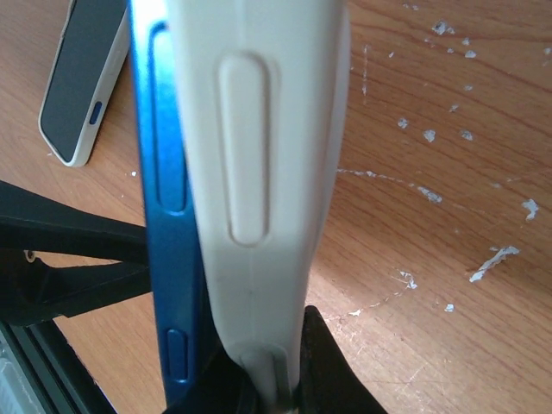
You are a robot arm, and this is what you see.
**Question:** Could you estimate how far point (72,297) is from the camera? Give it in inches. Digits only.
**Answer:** 4.7

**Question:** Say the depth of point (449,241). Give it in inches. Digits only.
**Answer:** 5.4

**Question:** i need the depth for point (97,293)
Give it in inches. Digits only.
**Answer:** 4.7

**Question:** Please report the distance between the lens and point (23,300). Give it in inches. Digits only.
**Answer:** 4.5

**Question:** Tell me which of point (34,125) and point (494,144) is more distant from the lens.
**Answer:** point (34,125)

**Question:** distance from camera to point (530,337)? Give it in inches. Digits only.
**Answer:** 4.8

